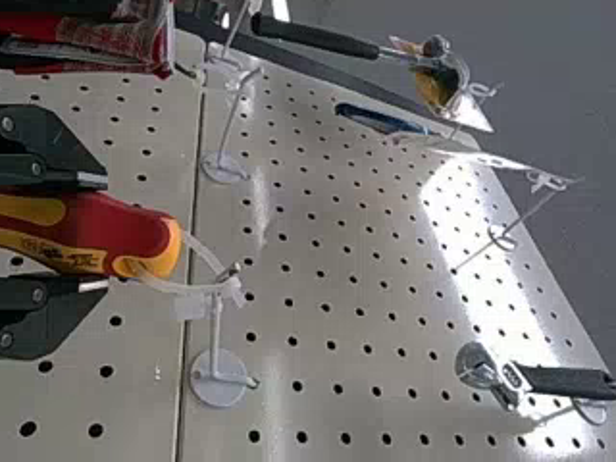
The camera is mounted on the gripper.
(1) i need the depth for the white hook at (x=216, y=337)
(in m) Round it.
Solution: 0.20 metres
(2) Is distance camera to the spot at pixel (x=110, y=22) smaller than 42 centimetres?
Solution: yes
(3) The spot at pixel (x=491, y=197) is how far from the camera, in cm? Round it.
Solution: 54 centimetres
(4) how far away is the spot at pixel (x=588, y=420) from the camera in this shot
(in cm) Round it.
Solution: 36 centimetres
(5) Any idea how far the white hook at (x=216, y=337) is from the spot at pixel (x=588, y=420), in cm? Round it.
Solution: 33 centimetres
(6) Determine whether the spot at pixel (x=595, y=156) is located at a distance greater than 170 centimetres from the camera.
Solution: no
